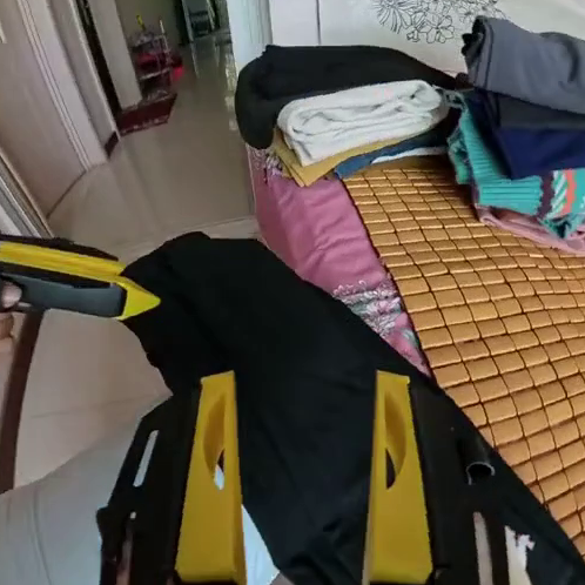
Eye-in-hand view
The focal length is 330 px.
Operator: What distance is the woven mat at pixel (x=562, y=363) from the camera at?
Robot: Somewhere near 0.327 metres.
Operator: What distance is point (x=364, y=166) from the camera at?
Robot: Somewhere near 0.576 metres.
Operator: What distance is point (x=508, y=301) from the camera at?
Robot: Somewhere near 0.391 metres.
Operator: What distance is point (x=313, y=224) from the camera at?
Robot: Somewhere near 0.517 metres.
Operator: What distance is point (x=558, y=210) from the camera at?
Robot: Somewhere near 0.397 metres.
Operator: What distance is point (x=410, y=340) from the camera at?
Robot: Somewhere near 0.366 metres.
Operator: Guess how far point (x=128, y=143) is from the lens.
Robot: It's roughly 2.212 metres from the lens.
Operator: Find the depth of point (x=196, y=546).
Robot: Maybe 0.052 metres.
